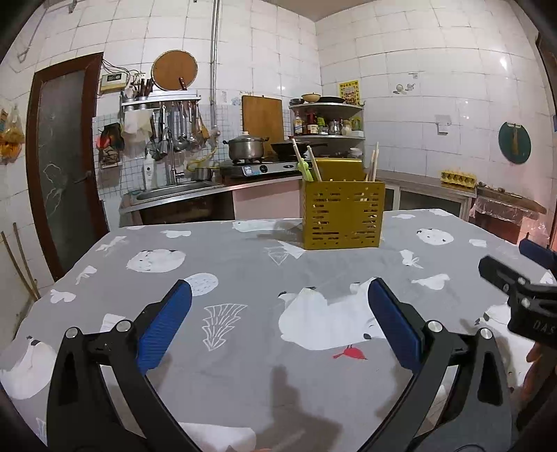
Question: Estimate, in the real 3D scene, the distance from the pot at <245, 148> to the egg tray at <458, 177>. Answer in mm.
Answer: 1539 mm

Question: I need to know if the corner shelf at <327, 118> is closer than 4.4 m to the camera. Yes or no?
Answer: yes

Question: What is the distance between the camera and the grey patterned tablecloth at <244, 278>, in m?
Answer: 0.312 m

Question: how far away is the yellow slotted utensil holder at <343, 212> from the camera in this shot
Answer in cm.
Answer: 37.9 cm

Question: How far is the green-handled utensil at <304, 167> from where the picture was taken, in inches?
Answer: 14.0 in

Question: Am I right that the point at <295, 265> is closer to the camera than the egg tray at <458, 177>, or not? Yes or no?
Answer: yes

